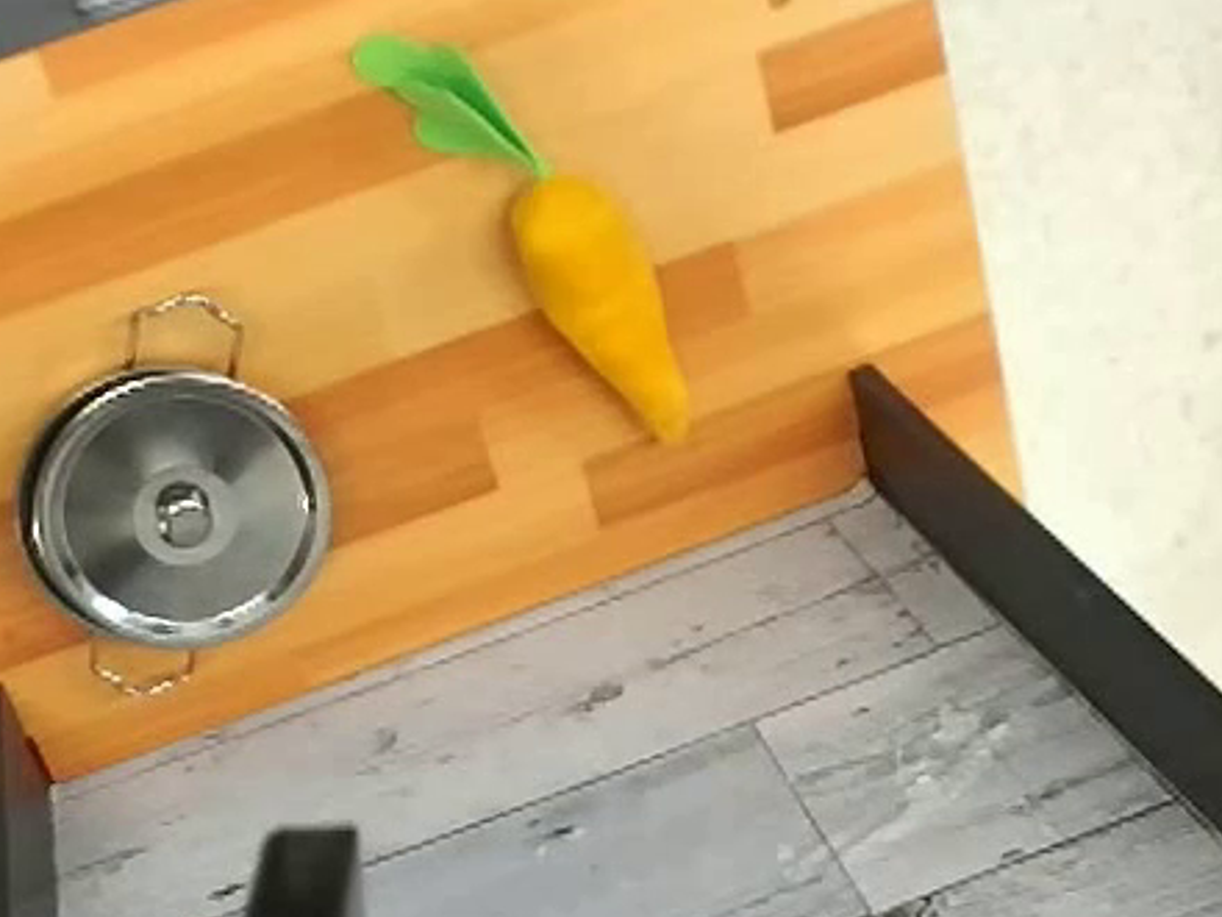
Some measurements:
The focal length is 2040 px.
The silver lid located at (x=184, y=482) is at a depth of 26.0 inches.
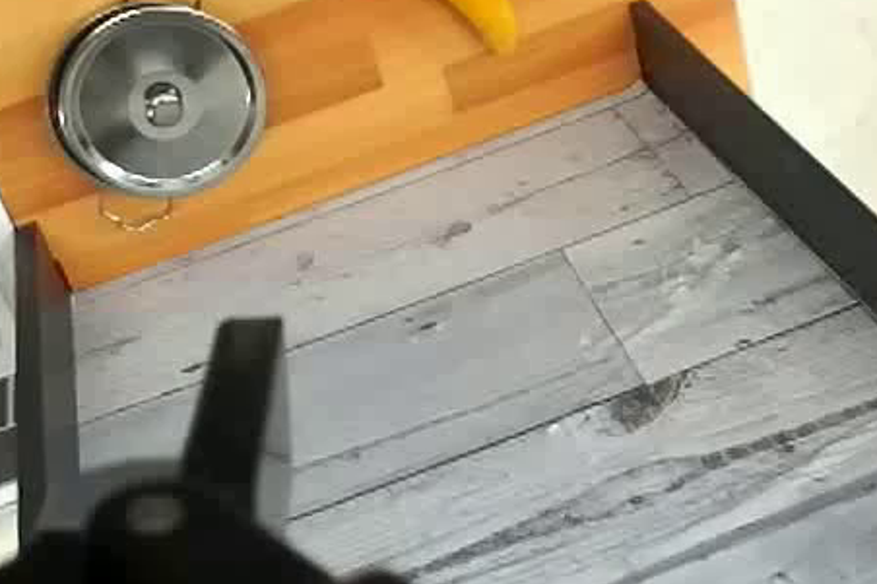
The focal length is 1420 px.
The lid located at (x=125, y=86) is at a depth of 26.0 inches.
